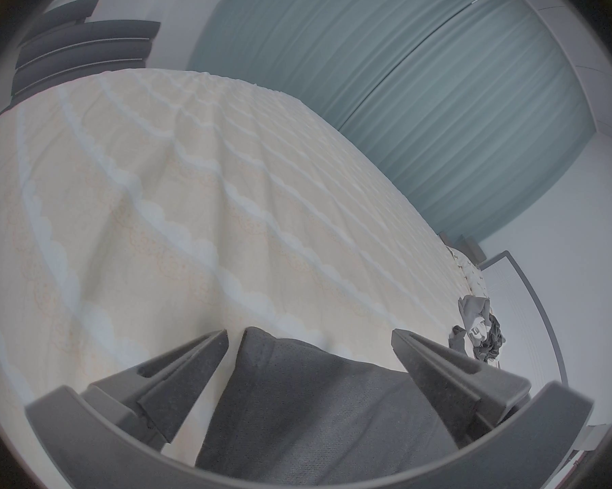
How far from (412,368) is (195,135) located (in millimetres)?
297

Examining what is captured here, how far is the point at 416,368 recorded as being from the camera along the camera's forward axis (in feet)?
0.20

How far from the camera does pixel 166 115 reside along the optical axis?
172 mm

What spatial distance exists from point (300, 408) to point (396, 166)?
5.075ft

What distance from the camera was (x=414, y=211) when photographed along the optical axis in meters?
0.95

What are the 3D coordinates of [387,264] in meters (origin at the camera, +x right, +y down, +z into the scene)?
(0.144, 0.035, 0.295)

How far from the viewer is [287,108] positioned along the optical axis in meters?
0.58

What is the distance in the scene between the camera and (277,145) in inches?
11.96

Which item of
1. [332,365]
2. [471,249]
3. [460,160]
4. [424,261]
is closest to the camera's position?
[332,365]

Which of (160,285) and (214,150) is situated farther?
(214,150)

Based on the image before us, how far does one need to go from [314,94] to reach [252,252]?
4.904ft

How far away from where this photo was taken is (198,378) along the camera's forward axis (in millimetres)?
57

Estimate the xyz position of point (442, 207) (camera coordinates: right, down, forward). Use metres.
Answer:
(1.206, -0.335, 1.316)

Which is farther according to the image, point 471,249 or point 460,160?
point 471,249

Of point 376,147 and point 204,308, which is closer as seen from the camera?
point 204,308

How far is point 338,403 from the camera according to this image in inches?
3.99

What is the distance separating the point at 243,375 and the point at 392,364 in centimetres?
17.2

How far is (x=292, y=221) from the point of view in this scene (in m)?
0.20

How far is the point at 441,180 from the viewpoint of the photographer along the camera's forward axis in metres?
1.19

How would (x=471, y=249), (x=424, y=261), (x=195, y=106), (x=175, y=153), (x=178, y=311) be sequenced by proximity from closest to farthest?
(x=178, y=311) < (x=175, y=153) < (x=195, y=106) < (x=424, y=261) < (x=471, y=249)

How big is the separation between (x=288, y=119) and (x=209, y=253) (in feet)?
1.76

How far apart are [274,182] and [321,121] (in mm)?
846

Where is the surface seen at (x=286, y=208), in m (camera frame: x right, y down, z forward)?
(-0.023, -0.043, 0.209)
